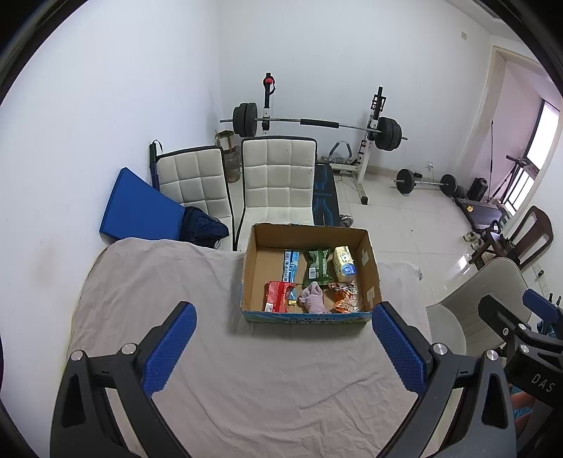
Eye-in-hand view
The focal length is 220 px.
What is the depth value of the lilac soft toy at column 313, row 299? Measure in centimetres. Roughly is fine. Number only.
54
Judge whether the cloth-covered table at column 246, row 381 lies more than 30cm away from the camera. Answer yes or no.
Yes.
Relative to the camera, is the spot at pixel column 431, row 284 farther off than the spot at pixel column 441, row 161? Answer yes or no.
No.
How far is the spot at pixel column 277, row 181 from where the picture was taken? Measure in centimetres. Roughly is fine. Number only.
117
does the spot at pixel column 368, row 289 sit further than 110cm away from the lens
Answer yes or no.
No.
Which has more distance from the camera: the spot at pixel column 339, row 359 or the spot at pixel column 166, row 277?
spot at pixel column 166, row 277
